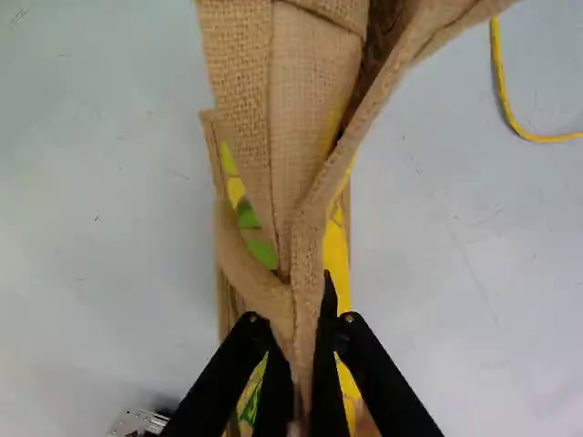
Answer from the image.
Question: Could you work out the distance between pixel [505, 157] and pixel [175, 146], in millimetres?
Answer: 590

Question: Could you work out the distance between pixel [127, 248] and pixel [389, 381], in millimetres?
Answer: 508

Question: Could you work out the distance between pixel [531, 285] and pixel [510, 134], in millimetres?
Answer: 322

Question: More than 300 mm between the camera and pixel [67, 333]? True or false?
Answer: True.

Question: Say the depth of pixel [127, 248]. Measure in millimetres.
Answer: 428

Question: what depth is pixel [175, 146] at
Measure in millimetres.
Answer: 379

